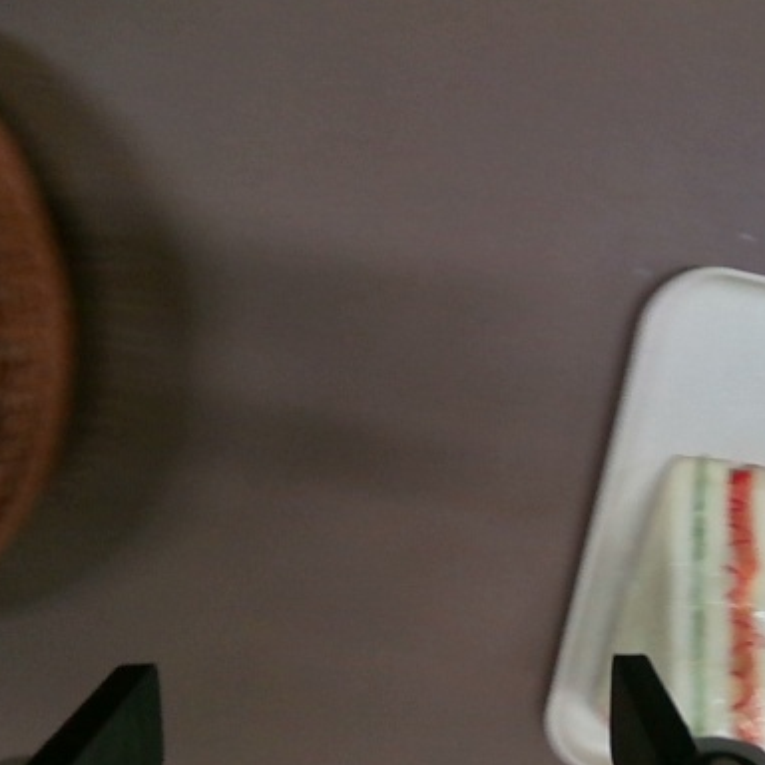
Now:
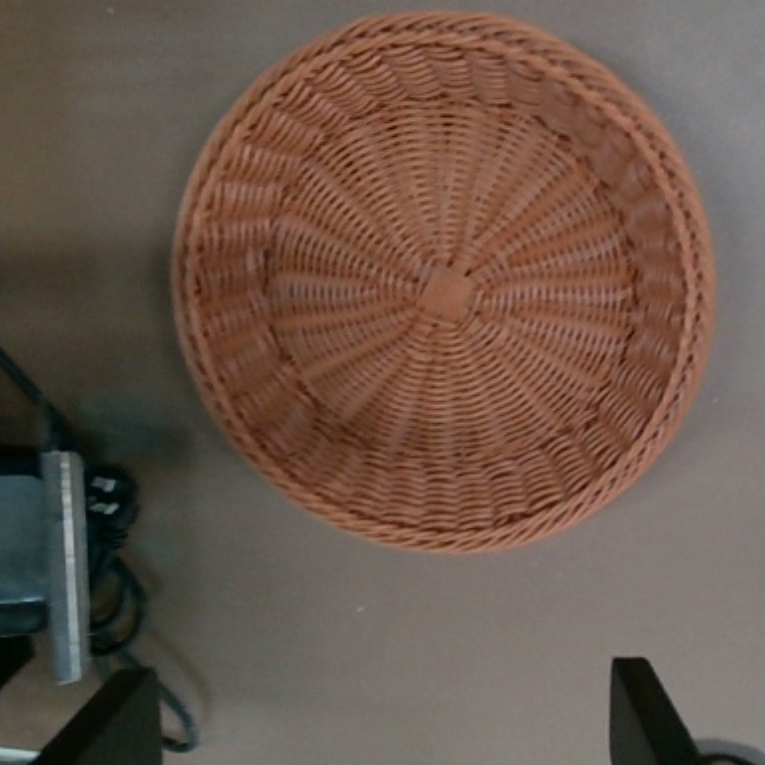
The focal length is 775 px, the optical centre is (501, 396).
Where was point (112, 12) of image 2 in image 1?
out of view
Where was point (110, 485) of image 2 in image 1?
out of view
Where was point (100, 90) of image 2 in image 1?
out of view
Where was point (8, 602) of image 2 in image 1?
out of view
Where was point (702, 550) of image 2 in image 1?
hidden
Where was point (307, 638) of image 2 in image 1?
out of view
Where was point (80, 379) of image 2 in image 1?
out of view
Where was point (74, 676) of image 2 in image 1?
out of view
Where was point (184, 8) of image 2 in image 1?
out of view
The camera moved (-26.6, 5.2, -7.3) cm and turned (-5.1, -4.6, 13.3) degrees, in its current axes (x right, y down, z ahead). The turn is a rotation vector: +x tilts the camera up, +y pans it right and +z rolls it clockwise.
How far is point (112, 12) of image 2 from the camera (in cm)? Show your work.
Match in image 1: out of view, so can't triangulate
Depth ≈ 43.0 cm
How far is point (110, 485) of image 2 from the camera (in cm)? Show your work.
Match in image 1: out of view, so can't triangulate
Depth ≈ 48.8 cm
